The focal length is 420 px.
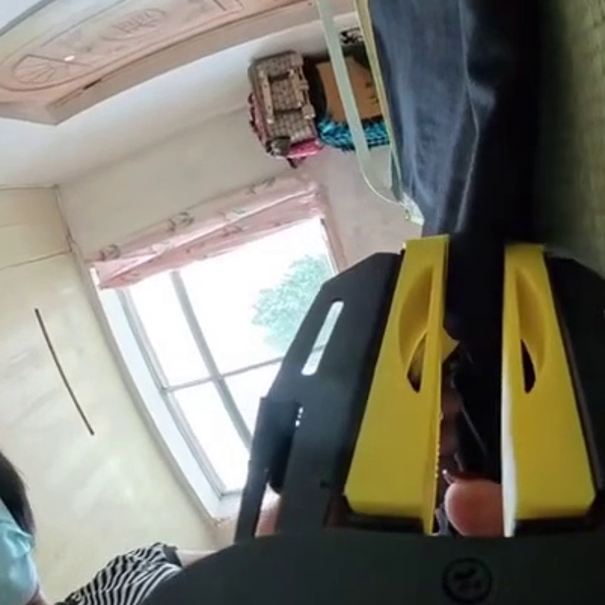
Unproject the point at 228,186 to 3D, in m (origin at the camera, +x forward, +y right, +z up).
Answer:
(3.223, -0.588, 0.847)

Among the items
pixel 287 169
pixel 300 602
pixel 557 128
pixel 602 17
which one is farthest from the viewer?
pixel 287 169

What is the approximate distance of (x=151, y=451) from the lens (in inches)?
157.55

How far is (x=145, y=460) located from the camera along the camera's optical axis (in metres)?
3.871

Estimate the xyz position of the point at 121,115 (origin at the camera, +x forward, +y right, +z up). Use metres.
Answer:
(2.486, -1.199, 1.079)

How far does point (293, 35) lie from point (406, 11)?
2.061 metres

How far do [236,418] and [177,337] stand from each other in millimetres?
922

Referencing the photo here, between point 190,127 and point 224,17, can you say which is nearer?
point 224,17

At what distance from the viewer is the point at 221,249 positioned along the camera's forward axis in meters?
3.348

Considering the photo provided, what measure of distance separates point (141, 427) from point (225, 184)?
234.6cm

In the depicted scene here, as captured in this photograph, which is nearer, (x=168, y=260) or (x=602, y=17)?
(x=602, y=17)

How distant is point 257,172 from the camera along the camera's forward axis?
315.2cm

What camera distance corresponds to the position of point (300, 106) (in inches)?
87.29

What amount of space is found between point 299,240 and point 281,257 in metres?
0.205

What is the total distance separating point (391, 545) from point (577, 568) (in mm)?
24

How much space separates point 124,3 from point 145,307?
2.821 m

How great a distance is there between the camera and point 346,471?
0.070 meters

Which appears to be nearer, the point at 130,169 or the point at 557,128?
the point at 557,128

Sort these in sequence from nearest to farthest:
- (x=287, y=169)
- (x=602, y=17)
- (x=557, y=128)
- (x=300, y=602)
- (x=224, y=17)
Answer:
(x=300, y=602) → (x=602, y=17) → (x=557, y=128) → (x=224, y=17) → (x=287, y=169)

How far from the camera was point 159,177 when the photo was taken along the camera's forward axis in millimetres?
3304

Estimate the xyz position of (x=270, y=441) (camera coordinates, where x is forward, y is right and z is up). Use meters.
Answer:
(0.081, -0.007, -0.026)

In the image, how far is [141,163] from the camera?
3.301m

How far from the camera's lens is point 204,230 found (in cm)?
332.5
